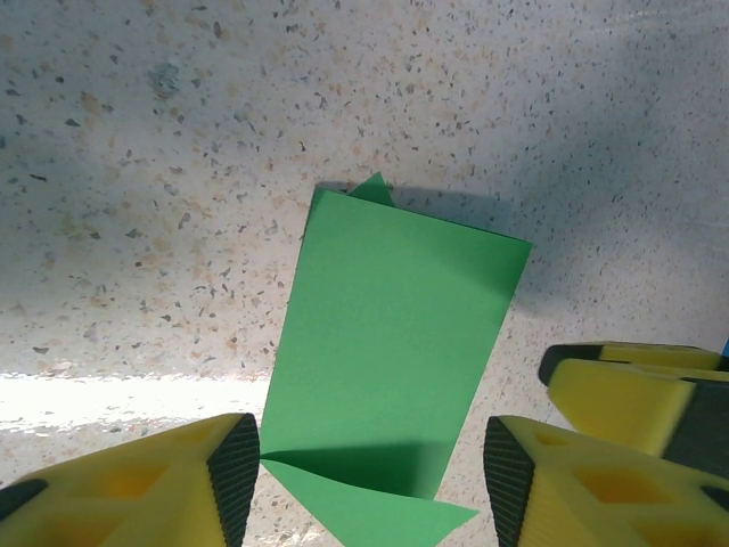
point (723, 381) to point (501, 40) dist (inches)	5.6
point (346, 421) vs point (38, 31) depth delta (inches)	3.2
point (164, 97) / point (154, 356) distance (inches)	2.9
